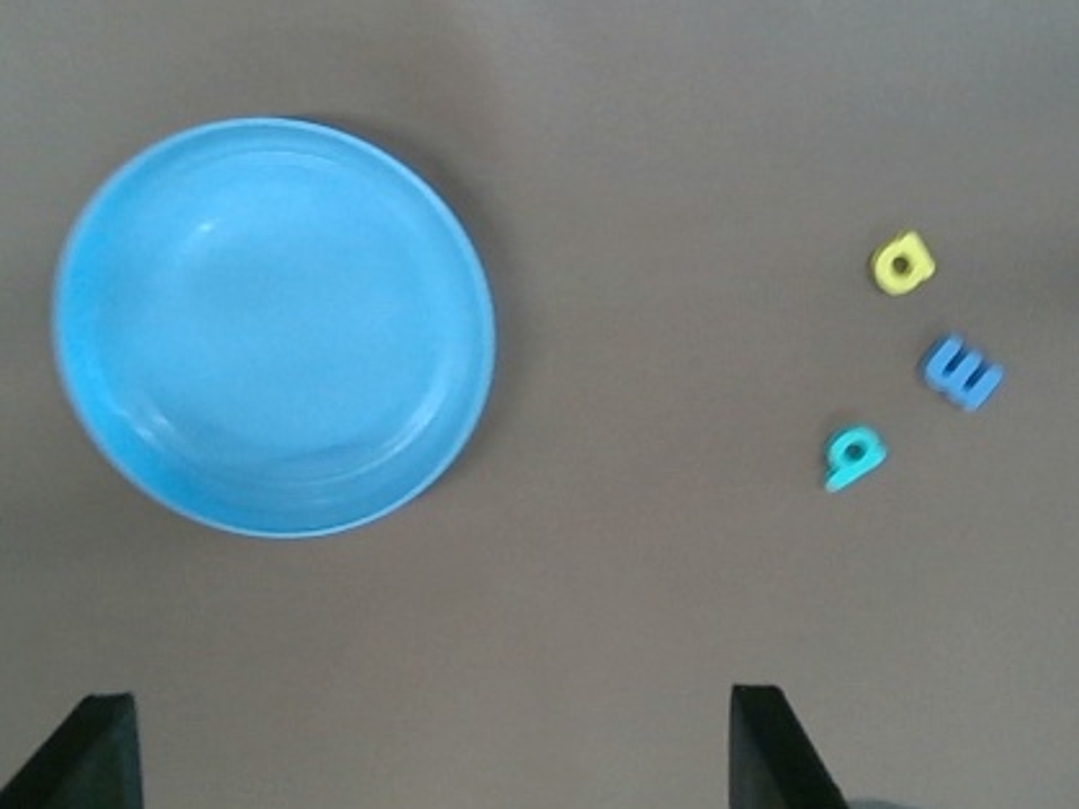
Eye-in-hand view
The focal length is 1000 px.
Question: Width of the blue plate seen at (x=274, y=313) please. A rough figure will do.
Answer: About 0.20 m.

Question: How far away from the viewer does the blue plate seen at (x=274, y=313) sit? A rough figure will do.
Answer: Looks like 0.47 m.

